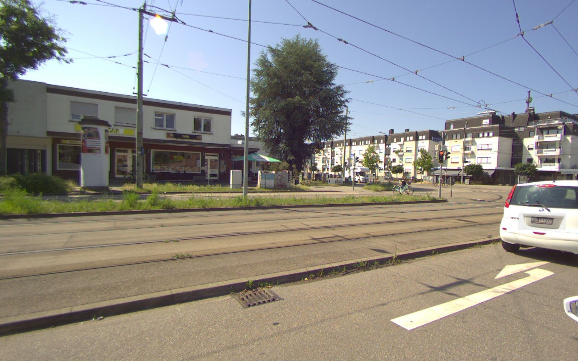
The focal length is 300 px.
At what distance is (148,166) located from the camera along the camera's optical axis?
27089mm

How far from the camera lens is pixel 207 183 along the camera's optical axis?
24.9 m

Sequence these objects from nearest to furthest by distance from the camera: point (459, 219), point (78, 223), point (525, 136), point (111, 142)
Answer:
point (78, 223)
point (459, 219)
point (111, 142)
point (525, 136)

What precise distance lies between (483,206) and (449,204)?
156 cm

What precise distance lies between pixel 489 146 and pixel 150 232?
7448 centimetres

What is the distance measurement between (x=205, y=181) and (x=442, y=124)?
69.7 metres

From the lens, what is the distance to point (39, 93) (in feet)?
70.1

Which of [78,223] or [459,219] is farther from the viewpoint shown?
[459,219]

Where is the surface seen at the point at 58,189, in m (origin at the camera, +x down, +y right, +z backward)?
(0.36, -12.63, -16.12)

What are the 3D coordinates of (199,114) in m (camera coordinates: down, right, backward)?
(-6.01, -8.46, -27.26)

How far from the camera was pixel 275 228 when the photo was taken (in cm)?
760

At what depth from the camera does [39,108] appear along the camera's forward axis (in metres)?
21.4

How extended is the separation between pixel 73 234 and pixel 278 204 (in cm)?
703

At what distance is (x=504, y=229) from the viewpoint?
625 cm

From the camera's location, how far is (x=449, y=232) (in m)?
7.85

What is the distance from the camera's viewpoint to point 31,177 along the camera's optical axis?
51.9ft

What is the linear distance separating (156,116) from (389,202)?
26228 mm

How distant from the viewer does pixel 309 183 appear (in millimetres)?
29646

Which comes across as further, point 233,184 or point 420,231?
point 233,184

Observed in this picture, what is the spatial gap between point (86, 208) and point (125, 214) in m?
1.16

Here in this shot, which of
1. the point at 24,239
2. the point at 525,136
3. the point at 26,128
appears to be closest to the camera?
the point at 24,239

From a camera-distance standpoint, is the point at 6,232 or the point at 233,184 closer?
the point at 6,232

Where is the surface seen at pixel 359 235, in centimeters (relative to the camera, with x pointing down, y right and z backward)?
(124, 166, -722)
